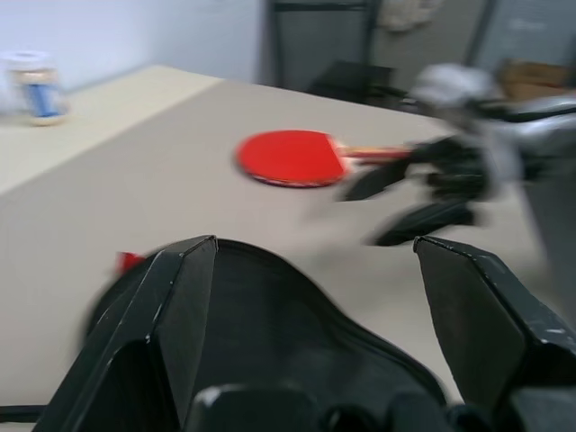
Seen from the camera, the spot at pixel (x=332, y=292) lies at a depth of 30.8 cm.
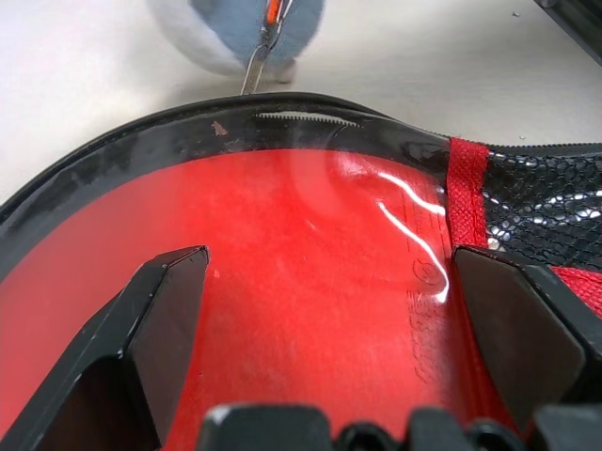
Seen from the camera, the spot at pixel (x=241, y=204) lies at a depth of 12.1 cm.
